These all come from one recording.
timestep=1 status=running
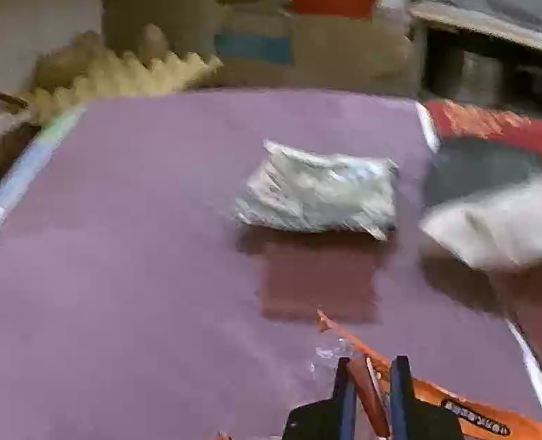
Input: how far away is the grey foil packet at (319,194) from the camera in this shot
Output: 260 mm
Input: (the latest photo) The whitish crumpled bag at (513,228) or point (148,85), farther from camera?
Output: point (148,85)
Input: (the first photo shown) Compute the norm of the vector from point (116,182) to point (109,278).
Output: 104 mm
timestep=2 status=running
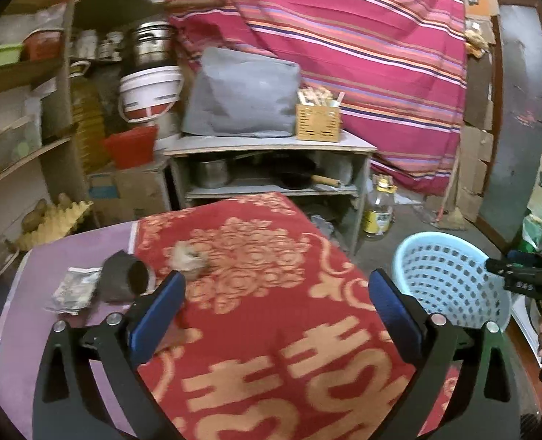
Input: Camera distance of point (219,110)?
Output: 794 mm
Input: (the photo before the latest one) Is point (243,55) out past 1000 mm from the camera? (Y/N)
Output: N
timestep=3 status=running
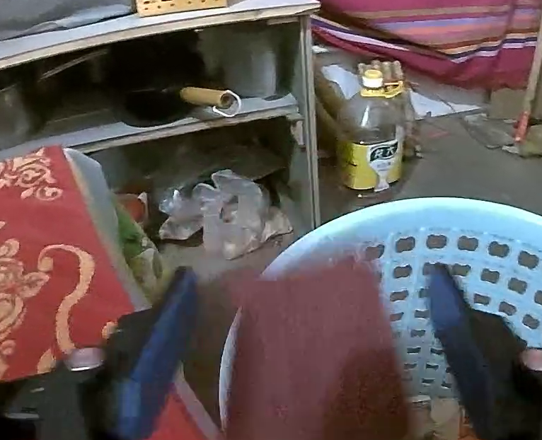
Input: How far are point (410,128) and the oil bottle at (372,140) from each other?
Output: 276 mm
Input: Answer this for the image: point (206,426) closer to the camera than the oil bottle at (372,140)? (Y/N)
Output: Y
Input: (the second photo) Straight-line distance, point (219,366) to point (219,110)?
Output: 845 mm
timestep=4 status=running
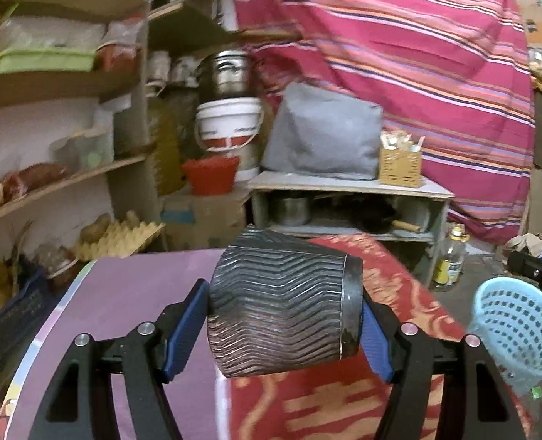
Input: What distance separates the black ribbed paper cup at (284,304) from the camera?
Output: 100 mm
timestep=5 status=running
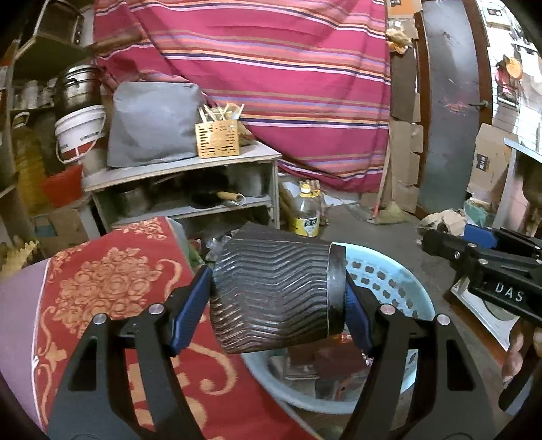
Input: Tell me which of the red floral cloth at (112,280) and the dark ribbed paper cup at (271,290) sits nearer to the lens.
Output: the dark ribbed paper cup
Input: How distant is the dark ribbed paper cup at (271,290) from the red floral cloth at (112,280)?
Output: 322 mm
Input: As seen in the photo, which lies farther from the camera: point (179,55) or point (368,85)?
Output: point (368,85)
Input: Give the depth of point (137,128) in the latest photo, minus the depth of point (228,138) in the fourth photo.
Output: -329 mm
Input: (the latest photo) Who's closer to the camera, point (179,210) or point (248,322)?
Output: point (248,322)
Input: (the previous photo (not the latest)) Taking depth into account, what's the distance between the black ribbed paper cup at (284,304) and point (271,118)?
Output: 1143 mm
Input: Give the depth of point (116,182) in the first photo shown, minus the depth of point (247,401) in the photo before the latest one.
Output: 111 mm
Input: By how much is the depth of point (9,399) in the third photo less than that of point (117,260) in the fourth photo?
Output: 411 mm
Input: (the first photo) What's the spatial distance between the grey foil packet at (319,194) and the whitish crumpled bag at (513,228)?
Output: 122 mm
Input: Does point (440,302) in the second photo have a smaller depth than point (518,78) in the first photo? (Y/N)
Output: Y
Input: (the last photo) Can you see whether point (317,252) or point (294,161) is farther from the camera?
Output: point (294,161)
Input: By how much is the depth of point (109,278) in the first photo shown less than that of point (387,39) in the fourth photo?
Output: 577 mm
